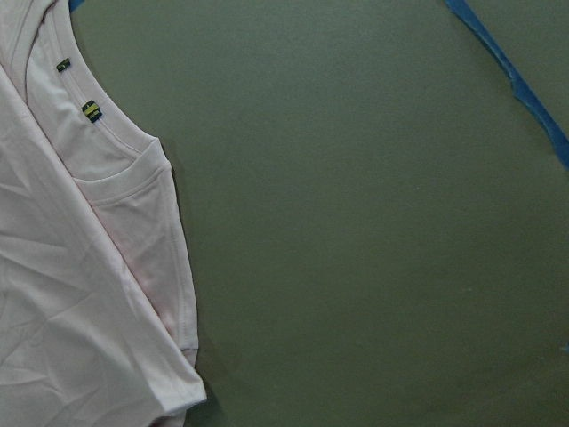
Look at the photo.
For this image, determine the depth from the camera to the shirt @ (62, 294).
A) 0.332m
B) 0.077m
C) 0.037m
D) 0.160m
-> A
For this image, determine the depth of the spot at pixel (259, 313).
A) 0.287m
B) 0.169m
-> A
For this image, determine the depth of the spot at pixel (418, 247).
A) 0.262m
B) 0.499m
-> A
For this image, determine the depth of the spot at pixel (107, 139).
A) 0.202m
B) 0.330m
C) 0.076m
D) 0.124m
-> B
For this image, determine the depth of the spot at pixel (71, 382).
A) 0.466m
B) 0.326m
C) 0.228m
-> B
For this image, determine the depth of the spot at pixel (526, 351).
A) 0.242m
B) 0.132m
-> A
